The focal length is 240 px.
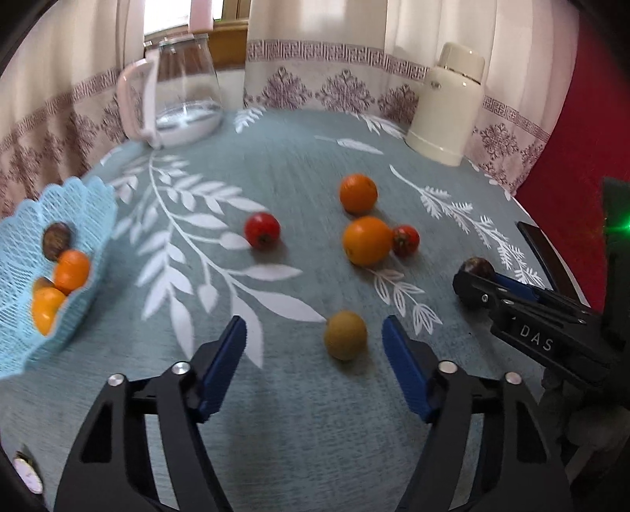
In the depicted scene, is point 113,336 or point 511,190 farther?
point 511,190

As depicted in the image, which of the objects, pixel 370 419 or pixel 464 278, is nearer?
pixel 370 419

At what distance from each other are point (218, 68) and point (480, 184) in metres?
0.637

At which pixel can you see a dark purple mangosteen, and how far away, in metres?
[477, 267], 0.161 metres

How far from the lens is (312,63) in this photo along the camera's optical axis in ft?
1.439

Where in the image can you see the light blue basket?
[83, 201]

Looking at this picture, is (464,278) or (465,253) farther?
(465,253)

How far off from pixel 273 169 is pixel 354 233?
5.97 inches

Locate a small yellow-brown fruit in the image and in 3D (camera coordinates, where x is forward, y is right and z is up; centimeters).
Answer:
(345, 335), at (12.8, 1.8, -4.3)

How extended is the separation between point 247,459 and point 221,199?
0.220m

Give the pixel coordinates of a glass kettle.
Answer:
[177, 87]

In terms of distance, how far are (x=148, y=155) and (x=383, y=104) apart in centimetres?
57.6

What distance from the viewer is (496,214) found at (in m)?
0.291

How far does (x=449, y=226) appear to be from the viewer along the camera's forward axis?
0.797ft

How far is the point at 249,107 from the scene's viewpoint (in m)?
0.464

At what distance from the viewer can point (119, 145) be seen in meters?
0.324

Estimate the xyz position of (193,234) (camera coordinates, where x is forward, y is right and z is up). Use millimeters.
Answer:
(193, -104, 20)

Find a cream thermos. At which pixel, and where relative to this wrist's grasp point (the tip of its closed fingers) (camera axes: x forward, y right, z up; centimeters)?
(449, 106), offset (18.4, 24.1, 30.0)

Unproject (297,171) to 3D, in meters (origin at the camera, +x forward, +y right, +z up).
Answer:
(0.276, -0.018, 0.102)

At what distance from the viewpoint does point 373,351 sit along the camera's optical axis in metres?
0.143

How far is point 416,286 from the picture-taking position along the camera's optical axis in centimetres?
18.3

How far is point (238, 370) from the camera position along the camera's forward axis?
0.411 ft
